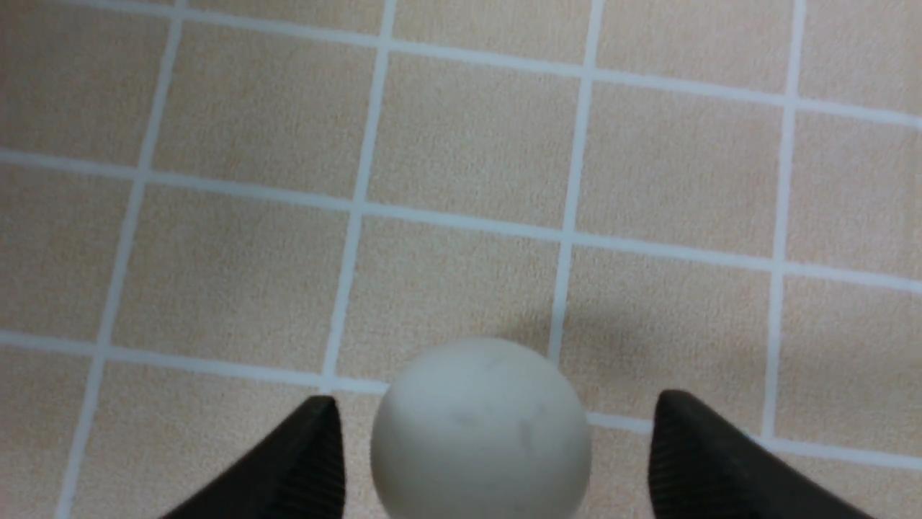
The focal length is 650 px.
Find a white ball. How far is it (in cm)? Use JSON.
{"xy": [481, 444], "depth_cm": 10.2}
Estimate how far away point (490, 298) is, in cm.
14.6
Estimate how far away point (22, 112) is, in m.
0.148
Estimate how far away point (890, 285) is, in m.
0.150
